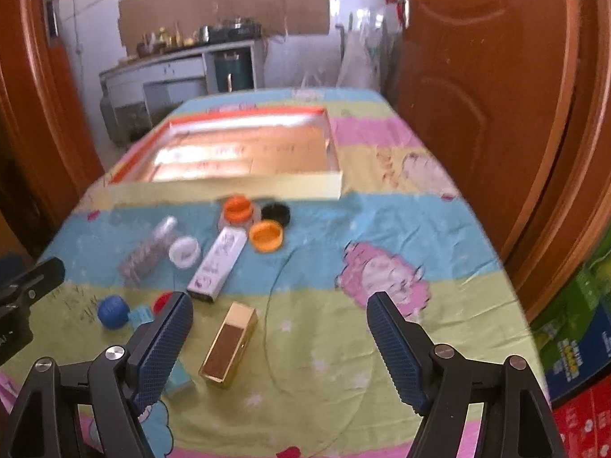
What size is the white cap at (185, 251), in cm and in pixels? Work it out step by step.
True span ≈ 3.1 cm
Edge pixels: (173, 263), (197, 240)
Span in the image = √((197 - 173)² + (263 - 240)²) = 33 px
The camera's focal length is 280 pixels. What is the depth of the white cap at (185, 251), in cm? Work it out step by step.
Depth = focal length × true span / span in the image = 280 × 3.1 / 33 = 26.3 cm
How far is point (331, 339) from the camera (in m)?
0.182
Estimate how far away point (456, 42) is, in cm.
53.1
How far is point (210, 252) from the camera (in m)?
0.243
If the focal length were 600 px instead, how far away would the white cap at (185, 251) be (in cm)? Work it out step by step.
Depth = focal length × true span / span in the image = 600 × 3.1 / 33 = 56.4 cm
